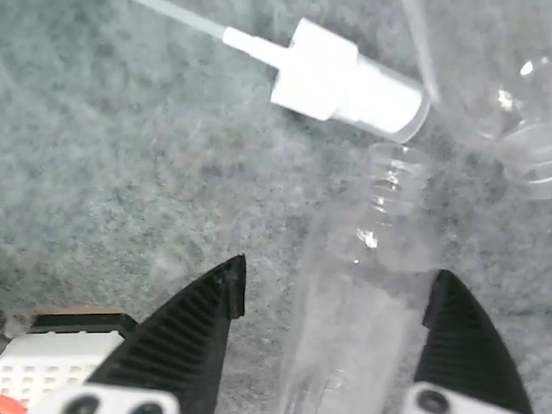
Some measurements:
Determine whether the uncapped bottle located at 366,259 is positioned at a distance of less than 28 cm from the camera. (Y/N)
=> Y
I need to know if the surface at 76,46 is closer than 5.6 cm to the camera. (Y/N)
=> N
How far away from the viewer does the surface at 256,354 sit (centimetres)? Answer in a sentence.
=> The surface at 256,354 appears at a camera distance of 18.1 cm.
How far from the camera would you say the surface at 28,126 is (centimetres)? Answer in a sentence.
=> From the viewpoint of this photo, the surface at 28,126 is 13.8 cm away.
How much is the distance from the uncapped bottle located at 366,259 to the surface at 315,50 (centimetres)? Answer in a sentence.
=> Measured point to point, the uncapped bottle located at 366,259 and the surface at 315,50 are 8.3 cm apart.
